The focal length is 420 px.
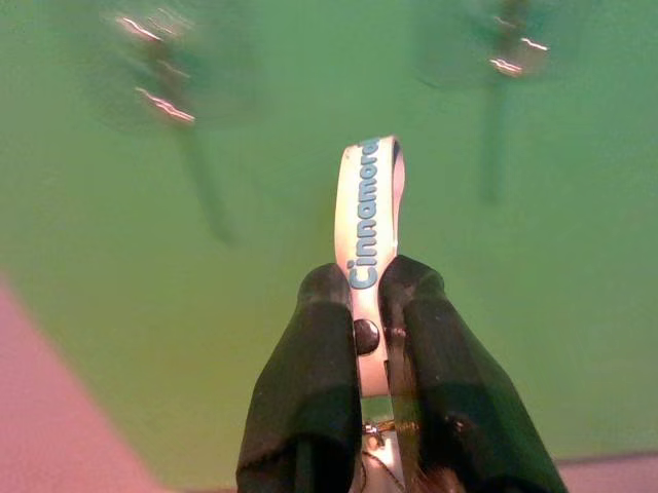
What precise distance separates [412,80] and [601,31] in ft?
0.171

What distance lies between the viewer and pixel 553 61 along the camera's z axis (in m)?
0.116

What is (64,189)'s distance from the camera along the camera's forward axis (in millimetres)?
129

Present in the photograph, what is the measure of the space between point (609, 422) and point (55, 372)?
0.969 feet

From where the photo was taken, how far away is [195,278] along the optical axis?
0.509 ft

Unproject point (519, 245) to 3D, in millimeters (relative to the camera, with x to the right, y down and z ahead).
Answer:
(70, 0, 155)

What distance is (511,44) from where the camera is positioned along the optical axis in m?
0.113

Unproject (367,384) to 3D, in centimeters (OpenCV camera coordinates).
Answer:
(0.7, 2.8, 8.4)

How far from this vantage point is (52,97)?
112mm

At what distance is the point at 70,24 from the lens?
0.103 m

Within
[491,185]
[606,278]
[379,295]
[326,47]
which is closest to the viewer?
[379,295]

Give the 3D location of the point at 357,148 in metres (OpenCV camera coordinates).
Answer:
(0.007, -0.026, 0.111)

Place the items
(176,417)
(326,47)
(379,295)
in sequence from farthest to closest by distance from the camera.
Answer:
(176,417) > (326,47) > (379,295)

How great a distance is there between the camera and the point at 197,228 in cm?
14.2

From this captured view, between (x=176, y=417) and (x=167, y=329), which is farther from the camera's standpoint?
(x=176, y=417)

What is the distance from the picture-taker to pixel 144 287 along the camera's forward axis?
15.5cm

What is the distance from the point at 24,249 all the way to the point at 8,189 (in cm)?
2.3

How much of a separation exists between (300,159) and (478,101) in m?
0.055

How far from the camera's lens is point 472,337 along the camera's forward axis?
7.0 centimetres

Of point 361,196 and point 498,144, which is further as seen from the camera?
point 498,144

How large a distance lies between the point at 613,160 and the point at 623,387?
0.146m

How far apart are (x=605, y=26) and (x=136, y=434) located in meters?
0.264

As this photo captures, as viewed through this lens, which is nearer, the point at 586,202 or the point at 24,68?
the point at 24,68
